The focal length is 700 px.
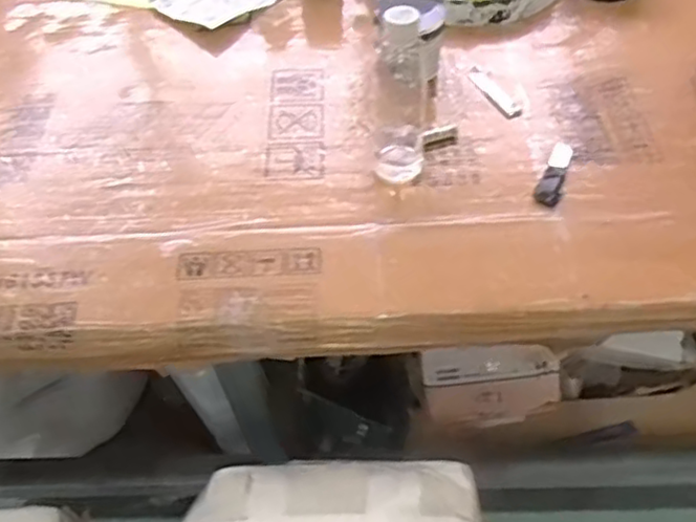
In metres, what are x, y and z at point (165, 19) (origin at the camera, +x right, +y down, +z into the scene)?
(-0.235, -0.310, 0.896)

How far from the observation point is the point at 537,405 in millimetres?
995

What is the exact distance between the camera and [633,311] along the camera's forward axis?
62.7 centimetres

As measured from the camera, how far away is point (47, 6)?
0.919 metres

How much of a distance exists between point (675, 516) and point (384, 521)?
790mm

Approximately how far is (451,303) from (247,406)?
33.6 cm

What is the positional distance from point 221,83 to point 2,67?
0.897 ft

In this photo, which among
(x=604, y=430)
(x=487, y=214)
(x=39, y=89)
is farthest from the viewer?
(x=604, y=430)

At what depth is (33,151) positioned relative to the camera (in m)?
0.760

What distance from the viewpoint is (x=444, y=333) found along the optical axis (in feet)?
2.122

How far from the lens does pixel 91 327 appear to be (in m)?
0.625

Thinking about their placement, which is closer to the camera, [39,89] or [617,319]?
[617,319]

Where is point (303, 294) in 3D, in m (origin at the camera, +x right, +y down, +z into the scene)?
(-0.041, 0.030, 0.644)

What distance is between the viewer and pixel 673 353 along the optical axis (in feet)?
3.630

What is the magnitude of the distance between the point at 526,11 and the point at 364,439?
68.6 cm

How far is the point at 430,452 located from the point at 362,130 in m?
0.551

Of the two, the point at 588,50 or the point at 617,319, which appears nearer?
the point at 617,319

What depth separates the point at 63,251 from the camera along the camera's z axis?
681mm

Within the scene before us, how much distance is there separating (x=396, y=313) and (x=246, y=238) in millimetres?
167

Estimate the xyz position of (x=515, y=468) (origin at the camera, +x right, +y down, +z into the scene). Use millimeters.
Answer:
(267, 330, 1114)

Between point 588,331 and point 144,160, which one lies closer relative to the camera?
point 588,331

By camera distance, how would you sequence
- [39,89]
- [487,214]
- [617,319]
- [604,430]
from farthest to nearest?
1. [604,430]
2. [39,89]
3. [487,214]
4. [617,319]

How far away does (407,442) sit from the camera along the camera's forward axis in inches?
43.47
